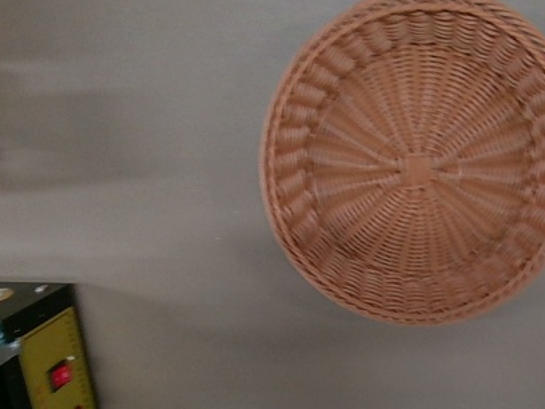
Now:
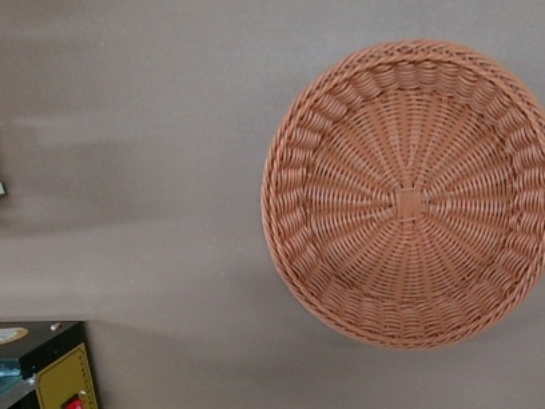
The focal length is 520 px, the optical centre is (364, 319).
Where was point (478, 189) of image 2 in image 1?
[493, 156]
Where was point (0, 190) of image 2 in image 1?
out of view
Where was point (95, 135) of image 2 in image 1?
[84, 84]
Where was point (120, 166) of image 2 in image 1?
[111, 119]
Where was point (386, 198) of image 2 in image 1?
[394, 163]
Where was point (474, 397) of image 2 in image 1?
[477, 376]
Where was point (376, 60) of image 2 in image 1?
[387, 9]
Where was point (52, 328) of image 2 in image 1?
[38, 290]
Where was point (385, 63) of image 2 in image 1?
[398, 13]
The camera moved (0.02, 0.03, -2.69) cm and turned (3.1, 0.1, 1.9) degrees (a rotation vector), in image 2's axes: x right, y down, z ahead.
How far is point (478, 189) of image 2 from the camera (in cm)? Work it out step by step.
Match in image 1: (493, 156)
Lens distortion: small
With the camera's turn undone = (493, 156) rotated by (-3.1, -0.1, -1.9) degrees = (485, 182)
Shift in x = 485 - 478 = 7 px, too small to triangulate
Depth by eye ≈ 53.5 cm
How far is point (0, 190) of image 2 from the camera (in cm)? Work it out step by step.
Match in image 1: out of view, so can't triangulate
Depth by eye ≈ 55.4 cm
